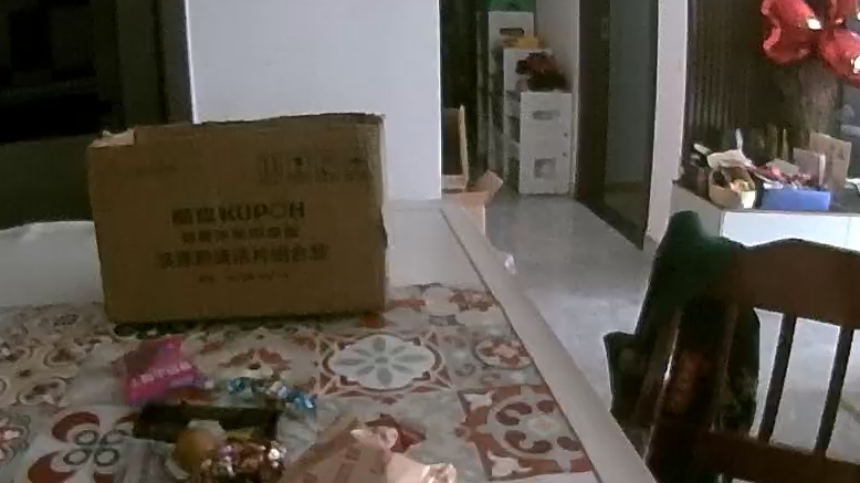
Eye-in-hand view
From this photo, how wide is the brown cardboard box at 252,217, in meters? about 0.152 meters
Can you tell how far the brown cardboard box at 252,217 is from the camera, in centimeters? about 51.0 centimeters
